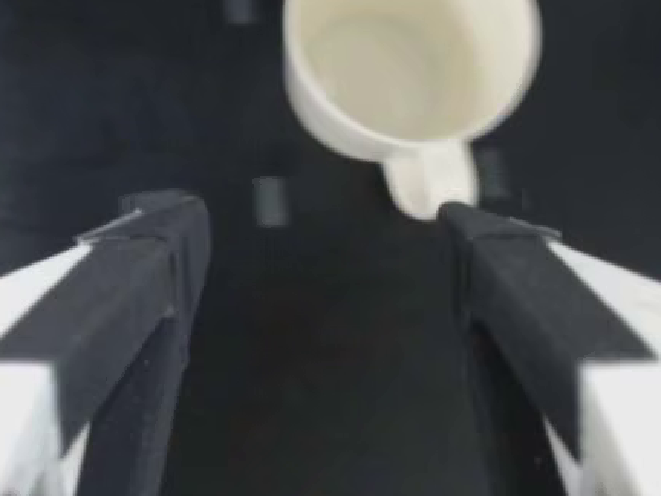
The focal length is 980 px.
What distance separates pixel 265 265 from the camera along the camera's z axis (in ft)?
1.241

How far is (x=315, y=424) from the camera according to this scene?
0.377m

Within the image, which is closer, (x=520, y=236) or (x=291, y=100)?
(x=520, y=236)

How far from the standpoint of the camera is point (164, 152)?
37.6 cm

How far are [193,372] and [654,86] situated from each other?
0.726 feet

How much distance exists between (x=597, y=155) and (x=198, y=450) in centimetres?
19.9

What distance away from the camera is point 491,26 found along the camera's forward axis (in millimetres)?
337

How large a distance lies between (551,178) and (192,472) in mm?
184

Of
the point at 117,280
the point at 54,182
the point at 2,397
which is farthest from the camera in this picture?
the point at 54,182

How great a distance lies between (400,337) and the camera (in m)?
0.384

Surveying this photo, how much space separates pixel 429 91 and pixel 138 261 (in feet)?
1.005

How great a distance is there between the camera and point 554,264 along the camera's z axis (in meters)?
0.095

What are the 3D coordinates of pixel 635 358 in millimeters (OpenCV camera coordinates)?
(22, 8, 72)

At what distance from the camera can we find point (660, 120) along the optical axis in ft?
1.326

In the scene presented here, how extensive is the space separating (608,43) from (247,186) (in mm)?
161

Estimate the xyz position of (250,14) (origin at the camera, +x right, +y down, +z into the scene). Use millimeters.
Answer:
(-32, -92, 384)

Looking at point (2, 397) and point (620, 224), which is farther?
point (620, 224)

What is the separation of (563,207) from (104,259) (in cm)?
32.2

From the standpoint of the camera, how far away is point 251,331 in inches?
14.81

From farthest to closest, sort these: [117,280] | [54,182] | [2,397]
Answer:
[54,182]
[117,280]
[2,397]

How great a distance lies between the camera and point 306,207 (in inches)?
15.04

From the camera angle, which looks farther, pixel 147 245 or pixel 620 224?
pixel 620 224

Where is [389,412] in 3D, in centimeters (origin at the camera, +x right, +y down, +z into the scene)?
(2.3, 6.4, 38.1)
